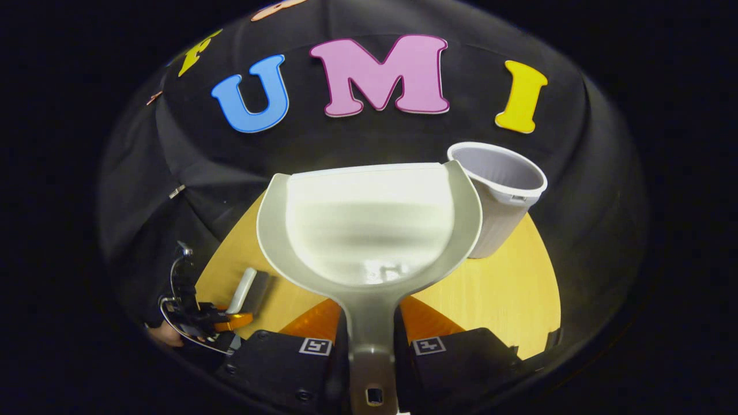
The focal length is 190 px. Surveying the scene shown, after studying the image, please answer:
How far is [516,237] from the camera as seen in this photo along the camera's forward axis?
0.360 meters

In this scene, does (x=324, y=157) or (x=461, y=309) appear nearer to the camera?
(x=461, y=309)

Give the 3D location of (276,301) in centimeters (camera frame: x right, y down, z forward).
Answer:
(-19.0, 20.5, 29.7)

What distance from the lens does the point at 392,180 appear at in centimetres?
18.1

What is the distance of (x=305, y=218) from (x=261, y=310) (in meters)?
0.290

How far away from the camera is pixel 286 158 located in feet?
1.740

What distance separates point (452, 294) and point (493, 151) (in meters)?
0.342

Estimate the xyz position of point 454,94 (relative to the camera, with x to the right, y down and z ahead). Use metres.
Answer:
(0.194, -0.307, 0.311)

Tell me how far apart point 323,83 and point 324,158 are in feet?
0.850

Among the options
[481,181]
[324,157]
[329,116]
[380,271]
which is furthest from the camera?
[324,157]

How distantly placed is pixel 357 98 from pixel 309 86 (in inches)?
4.91

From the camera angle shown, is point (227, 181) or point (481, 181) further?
point (227, 181)

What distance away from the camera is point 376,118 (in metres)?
0.398

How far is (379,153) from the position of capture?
19.18 inches

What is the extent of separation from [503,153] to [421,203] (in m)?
0.300

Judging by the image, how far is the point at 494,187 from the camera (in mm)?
198

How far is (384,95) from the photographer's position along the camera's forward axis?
34.1 cm

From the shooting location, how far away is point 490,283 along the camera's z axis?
0.947 feet

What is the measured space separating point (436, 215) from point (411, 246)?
0.041 m

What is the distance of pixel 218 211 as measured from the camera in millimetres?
658

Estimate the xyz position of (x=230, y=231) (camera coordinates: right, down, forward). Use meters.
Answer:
(-0.503, 0.081, 0.525)

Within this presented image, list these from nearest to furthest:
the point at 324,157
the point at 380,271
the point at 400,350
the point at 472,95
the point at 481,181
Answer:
the point at 400,350
the point at 380,271
the point at 481,181
the point at 472,95
the point at 324,157

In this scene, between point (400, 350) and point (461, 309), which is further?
point (461, 309)
